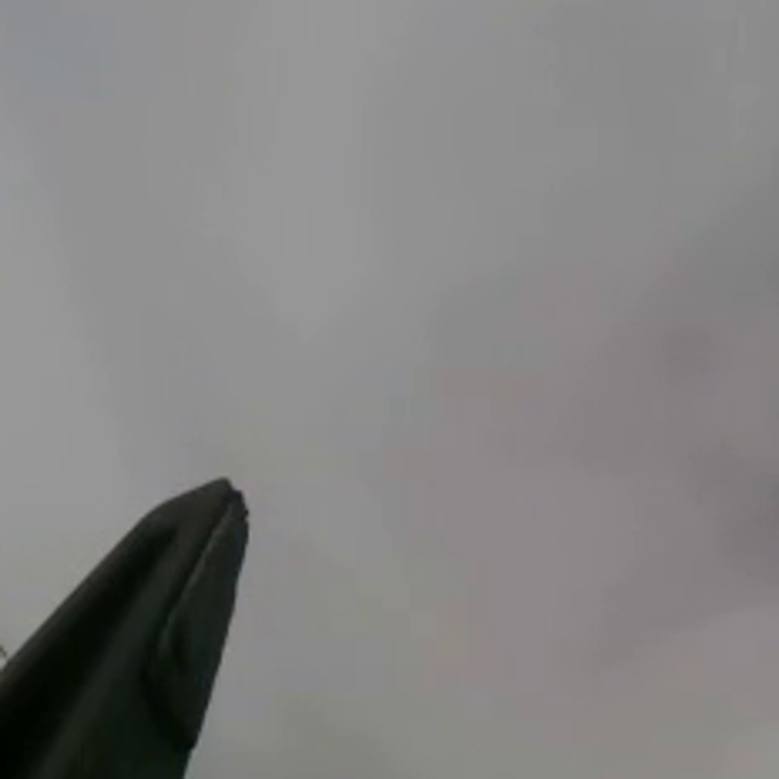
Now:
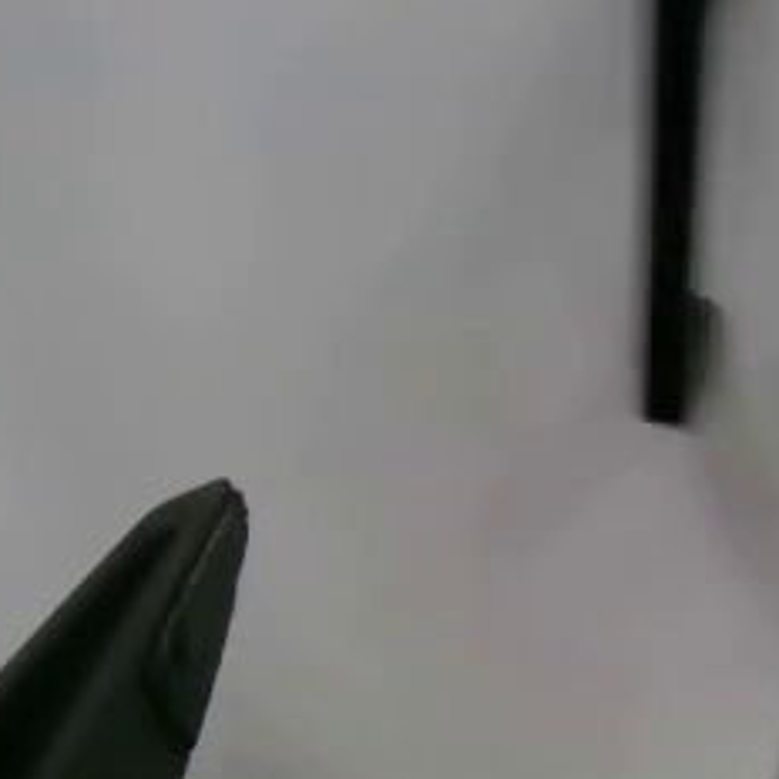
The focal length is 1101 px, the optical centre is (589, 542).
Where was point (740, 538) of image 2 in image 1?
out of view
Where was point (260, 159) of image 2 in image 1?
[456, 201]
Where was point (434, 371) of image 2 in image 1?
[615, 436]
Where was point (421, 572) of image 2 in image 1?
[566, 635]
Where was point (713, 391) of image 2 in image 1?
out of view
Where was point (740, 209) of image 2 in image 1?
out of view
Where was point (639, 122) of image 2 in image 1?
out of view
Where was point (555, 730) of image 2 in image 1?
out of view
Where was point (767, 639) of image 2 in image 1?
out of view
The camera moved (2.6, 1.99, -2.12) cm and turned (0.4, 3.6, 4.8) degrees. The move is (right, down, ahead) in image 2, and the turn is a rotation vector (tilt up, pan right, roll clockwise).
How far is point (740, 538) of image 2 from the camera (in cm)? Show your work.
Match in image 1: out of view, so can't triangulate
Depth ≈ 27.7 cm
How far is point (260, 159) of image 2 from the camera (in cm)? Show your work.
Match in image 1: (456, 201)
Lens distortion: small
With the camera's turn undone = (456, 201) rotated by (-0.4, -3.6, -4.8) degrees = (357, 221)
Disparity in x = 357 - 260 = 97 px
Pixels from centre = 357 - 589 = -232 px
Depth = (focal length * move right - pixels from centre * move ahead) / disparity = (1101 * 2.6 - (-232) * (-2.12)) / 97 = (2862.6 - 491.84) / 97 = 2370.76 / 97 = 24.4 cm
